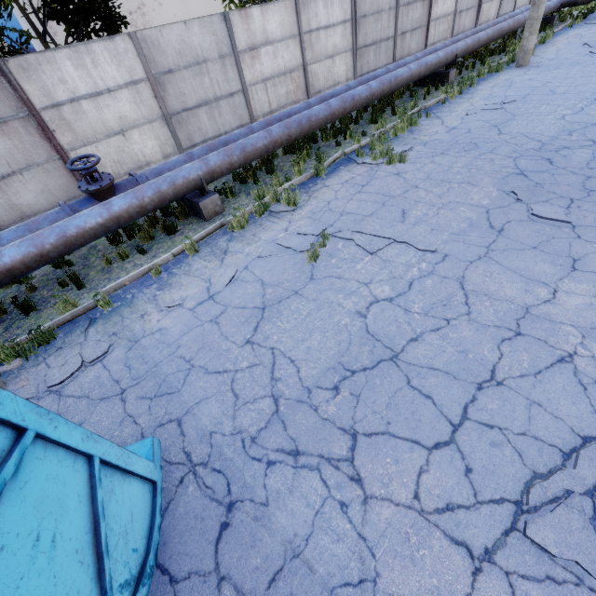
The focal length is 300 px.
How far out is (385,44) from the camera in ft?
43.6

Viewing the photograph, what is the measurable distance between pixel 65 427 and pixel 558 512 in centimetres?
394

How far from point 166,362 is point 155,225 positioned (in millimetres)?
4323

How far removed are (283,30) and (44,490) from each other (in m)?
13.0

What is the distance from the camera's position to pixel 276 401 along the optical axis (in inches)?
143

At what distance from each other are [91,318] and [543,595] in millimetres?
6689

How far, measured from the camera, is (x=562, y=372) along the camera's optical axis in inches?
130

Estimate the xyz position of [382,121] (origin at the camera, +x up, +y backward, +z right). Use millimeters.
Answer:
(5982, -10102, 2857)

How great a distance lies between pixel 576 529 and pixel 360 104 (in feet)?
35.7

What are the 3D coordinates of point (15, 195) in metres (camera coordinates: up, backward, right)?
(2.45, -7.11, -6.74)

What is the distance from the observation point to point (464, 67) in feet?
48.3

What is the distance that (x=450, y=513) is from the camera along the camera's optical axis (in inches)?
102

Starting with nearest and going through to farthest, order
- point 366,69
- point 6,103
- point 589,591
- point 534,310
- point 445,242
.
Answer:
point 589,591, point 534,310, point 445,242, point 6,103, point 366,69

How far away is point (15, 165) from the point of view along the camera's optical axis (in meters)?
6.91

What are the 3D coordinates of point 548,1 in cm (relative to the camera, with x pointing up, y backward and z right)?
(1854, -1862, 1563)

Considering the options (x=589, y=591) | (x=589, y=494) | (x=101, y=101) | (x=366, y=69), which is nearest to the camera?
(x=589, y=591)

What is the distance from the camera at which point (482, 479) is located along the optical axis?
2730 mm

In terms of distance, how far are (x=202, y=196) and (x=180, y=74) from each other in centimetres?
405

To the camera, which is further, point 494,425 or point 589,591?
point 494,425

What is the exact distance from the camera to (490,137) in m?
8.16

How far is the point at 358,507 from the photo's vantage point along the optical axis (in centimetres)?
274

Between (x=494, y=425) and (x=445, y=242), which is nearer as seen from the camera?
(x=494, y=425)

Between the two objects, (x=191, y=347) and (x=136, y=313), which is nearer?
(x=191, y=347)
